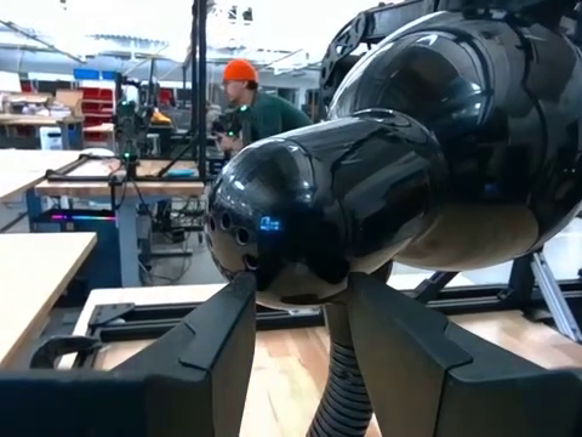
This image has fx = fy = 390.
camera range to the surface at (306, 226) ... 0.116 meters
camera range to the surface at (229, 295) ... 0.087 meters
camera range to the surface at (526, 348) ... 0.606 meters
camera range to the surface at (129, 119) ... 1.893 meters
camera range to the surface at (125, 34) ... 4.300 meters
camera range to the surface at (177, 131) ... 2.910 meters
